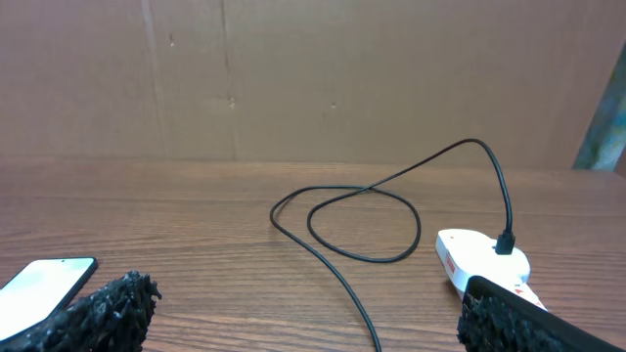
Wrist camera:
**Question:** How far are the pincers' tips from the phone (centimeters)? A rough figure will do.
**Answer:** 37

